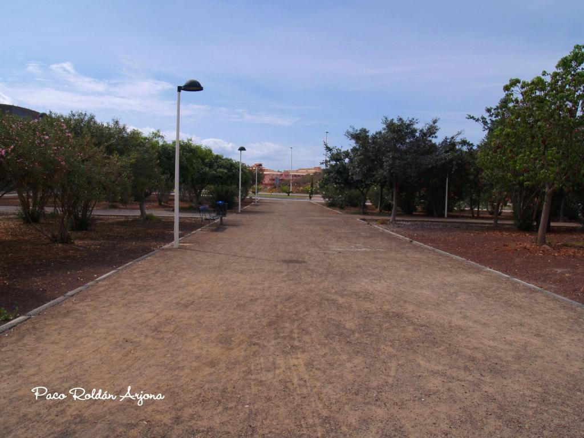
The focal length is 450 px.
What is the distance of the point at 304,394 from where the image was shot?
3.78m

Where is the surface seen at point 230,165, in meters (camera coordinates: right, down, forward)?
(-4.73, -4.12, 34.53)

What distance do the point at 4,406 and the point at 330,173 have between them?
3015 cm

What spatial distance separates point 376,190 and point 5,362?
35495 mm

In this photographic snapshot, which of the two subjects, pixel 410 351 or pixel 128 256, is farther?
pixel 128 256

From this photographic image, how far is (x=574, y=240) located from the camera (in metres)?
16.2

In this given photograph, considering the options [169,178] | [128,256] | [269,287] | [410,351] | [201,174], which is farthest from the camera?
[201,174]

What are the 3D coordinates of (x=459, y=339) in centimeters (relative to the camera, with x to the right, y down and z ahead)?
(197, 141, 530)

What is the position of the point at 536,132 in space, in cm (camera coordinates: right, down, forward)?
(749, -267, 1384)

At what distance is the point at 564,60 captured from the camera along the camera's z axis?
43.1 feet

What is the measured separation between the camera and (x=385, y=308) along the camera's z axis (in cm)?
654

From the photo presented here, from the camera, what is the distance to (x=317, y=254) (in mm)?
11883

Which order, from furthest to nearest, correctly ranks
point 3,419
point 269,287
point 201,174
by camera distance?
point 201,174, point 269,287, point 3,419

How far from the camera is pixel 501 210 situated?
30688mm

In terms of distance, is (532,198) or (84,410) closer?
(84,410)

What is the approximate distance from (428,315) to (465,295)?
1640 mm

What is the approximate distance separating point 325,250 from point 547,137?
7537mm

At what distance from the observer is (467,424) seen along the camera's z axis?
337 centimetres

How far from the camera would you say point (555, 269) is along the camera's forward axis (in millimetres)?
10008

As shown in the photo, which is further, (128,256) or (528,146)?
(528,146)

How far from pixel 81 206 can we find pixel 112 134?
2.94m

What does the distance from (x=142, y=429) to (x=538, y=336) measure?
4632 mm

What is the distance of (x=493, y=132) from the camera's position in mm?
19250
